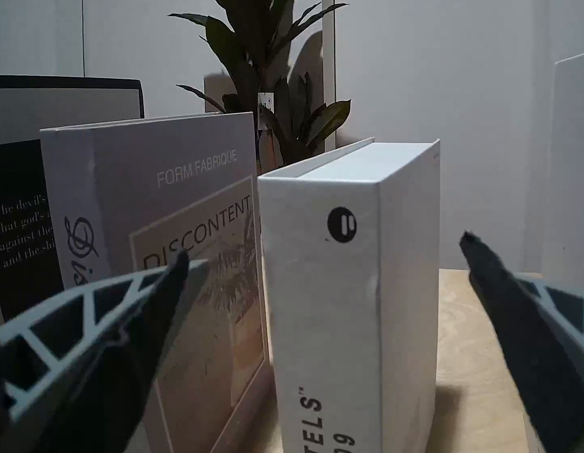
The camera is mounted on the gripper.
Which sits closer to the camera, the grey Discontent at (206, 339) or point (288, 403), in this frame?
point (288, 403)

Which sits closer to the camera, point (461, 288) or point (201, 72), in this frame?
point (461, 288)

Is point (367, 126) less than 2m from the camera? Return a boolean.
true

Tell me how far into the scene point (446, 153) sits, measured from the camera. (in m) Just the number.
1.50

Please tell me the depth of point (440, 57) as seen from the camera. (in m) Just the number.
1.40

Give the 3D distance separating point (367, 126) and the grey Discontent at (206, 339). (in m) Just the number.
1.45

